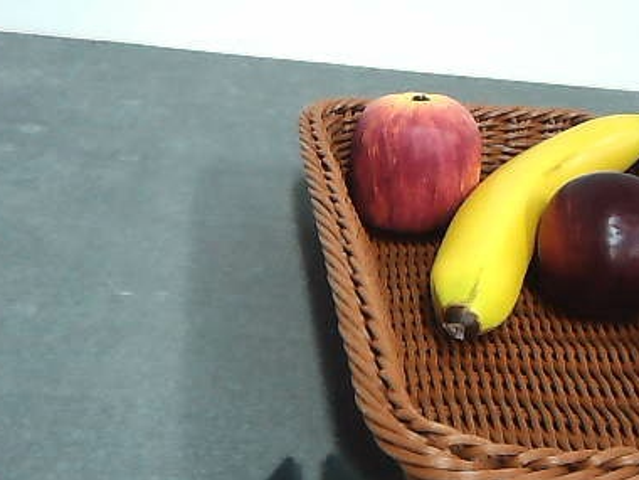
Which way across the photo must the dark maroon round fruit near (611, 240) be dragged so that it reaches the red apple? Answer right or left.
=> left
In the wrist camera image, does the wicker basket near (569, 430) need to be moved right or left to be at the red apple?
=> left
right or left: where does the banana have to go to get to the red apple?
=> left
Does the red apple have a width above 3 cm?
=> yes
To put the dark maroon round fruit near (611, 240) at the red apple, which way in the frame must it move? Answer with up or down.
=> up
